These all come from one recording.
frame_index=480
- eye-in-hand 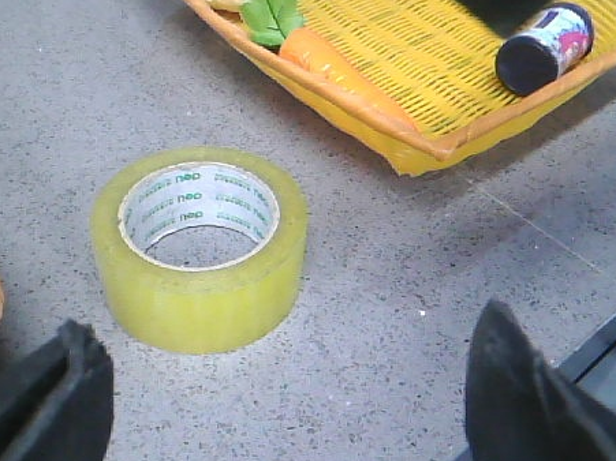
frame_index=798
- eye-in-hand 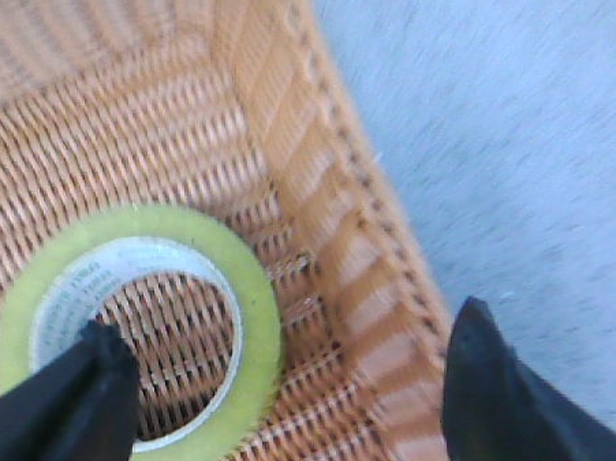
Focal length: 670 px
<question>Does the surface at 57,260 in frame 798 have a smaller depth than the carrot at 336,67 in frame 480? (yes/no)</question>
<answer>Yes</answer>
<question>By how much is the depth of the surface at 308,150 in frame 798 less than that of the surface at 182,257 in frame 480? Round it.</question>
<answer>4 inches</answer>
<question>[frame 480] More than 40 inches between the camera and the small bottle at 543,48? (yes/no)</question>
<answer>No</answer>
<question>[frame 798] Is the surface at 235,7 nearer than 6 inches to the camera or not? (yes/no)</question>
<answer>No</answer>
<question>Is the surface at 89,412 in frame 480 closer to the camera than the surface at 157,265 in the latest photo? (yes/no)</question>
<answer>Yes</answer>
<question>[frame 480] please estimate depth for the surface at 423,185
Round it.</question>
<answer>Around 17 inches</answer>
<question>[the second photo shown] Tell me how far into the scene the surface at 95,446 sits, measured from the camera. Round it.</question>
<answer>Around 4 inches</answer>
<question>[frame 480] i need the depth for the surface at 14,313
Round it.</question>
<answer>Around 14 inches</answer>
